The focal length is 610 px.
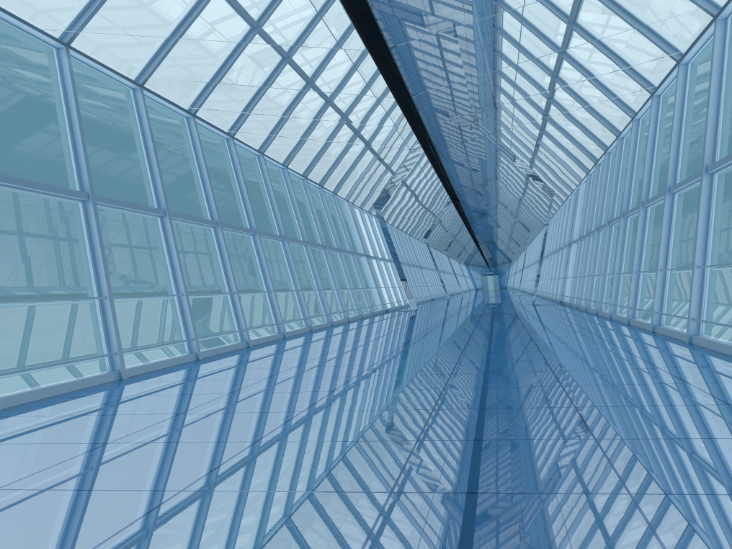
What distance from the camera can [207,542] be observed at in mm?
2673

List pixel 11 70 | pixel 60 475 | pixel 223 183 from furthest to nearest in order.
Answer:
pixel 11 70 > pixel 223 183 > pixel 60 475

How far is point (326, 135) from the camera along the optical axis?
12439 millimetres

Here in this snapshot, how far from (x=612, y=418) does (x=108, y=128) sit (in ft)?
144

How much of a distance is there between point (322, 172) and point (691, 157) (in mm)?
16429

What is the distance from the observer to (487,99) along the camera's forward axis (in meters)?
9.78

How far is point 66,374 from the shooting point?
40.9m

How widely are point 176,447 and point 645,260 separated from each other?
21.1 meters

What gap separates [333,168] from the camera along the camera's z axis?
16954mm

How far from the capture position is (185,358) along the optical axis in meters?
9.61

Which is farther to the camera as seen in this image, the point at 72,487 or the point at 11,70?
the point at 11,70

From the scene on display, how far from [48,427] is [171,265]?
513cm

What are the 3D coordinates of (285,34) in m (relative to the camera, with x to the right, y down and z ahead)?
(-0.94, -2.68, 6.63)

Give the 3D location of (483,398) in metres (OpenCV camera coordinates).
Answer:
(0.93, 0.93, 5.38)

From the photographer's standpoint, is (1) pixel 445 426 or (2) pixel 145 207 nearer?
(1) pixel 445 426

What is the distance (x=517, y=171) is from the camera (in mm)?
17834

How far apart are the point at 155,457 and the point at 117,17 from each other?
5.19 meters

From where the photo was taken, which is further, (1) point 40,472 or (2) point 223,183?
(2) point 223,183

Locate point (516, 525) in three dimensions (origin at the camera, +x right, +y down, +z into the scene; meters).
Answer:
(0.56, 0.89, 2.66)

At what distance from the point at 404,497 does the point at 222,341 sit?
30619 mm

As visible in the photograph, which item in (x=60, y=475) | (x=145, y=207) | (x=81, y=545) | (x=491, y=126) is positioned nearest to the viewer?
(x=81, y=545)

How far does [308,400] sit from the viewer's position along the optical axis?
18.7ft

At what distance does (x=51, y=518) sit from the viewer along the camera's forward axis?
9.99 feet
